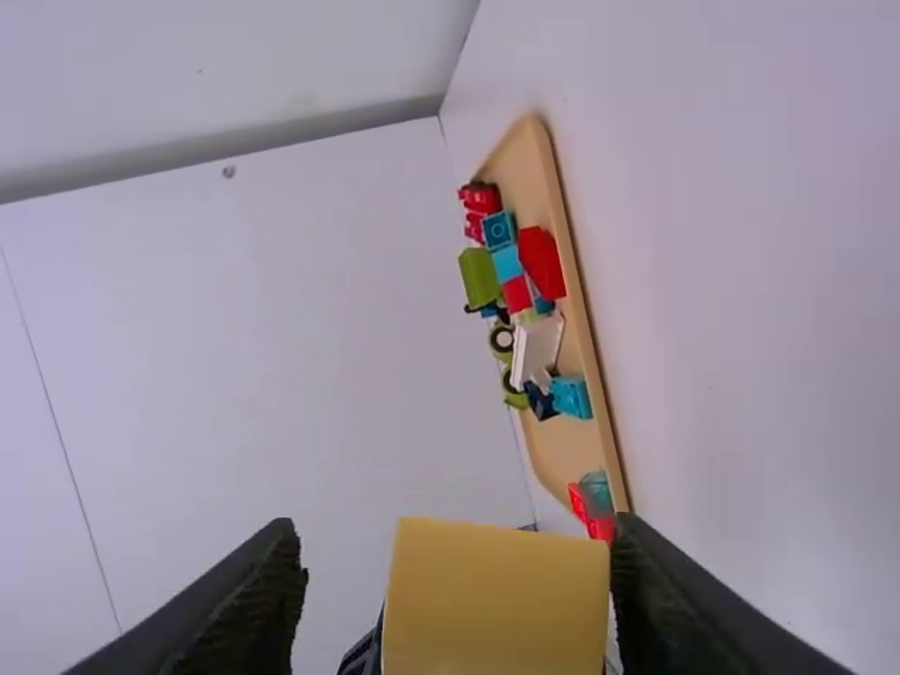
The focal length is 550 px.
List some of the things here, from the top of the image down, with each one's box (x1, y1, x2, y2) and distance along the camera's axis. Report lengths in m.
wooden tray: [472, 115, 630, 512], 0.593 m
red toy block: [457, 183, 502, 215], 0.584 m
blue toy block: [482, 211, 516, 250], 0.549 m
red toy block: [464, 212, 485, 245], 0.623 m
red toy block: [518, 226, 567, 300], 0.459 m
blue toy block: [492, 243, 525, 284], 0.529 m
green toy block: [458, 248, 502, 309], 0.602 m
red toy block: [502, 274, 533, 315], 0.522 m
blue toy block: [529, 277, 555, 315], 0.495 m
green toy block: [512, 308, 544, 325], 0.512 m
white toy block: [510, 312, 564, 391], 0.499 m
green toy wheel: [489, 322, 513, 354], 0.616 m
blue toy block: [550, 377, 592, 419], 0.460 m
blue toy block: [523, 381, 558, 420], 0.522 m
red toy block: [568, 482, 588, 525], 0.502 m

